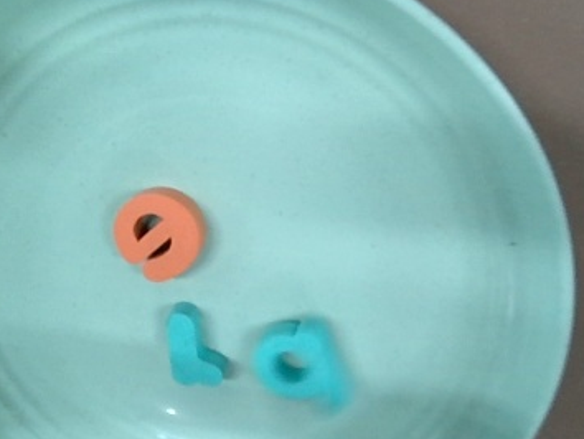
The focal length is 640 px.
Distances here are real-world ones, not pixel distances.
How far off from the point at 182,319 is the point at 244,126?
61 mm

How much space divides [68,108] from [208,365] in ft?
0.281

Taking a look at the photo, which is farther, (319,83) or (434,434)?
(434,434)

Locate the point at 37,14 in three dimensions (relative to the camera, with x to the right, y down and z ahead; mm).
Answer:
(-64, -51, 162)

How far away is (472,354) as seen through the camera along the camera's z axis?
0.596 ft

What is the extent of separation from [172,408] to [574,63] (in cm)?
15.7

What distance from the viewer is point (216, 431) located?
0.207 metres

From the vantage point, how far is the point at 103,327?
19.9 cm

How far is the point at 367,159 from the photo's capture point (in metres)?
0.173

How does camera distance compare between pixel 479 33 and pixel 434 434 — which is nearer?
pixel 479 33

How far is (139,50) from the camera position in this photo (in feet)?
0.558

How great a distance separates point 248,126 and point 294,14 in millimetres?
32

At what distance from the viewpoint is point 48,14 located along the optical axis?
0.162m

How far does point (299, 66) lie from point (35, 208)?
0.289 feet

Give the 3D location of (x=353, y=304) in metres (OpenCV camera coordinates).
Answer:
(0.018, 0.025, 0.187)

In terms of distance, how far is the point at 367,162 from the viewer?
173mm

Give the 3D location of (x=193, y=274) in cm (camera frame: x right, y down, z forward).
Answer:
(-2.9, 1.7, 19.0)

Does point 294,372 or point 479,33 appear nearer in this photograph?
point 479,33

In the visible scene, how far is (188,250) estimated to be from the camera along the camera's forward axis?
0.184m

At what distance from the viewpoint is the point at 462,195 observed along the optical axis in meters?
0.169

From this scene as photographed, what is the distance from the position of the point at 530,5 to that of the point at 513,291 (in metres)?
0.074
